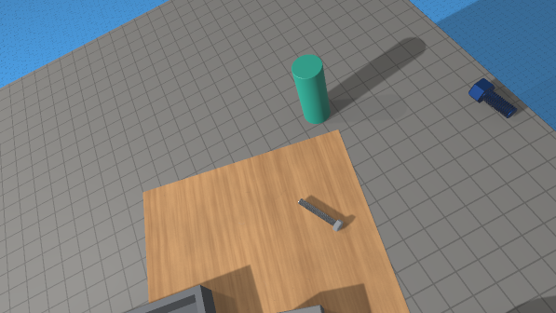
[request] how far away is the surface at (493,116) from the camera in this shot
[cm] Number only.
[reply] 36
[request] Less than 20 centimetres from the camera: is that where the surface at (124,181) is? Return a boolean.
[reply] false
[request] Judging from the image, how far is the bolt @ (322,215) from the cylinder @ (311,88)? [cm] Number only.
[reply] 11
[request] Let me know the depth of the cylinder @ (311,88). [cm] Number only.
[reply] 34
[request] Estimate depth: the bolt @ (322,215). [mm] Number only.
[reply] 340
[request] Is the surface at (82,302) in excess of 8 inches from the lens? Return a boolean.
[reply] true
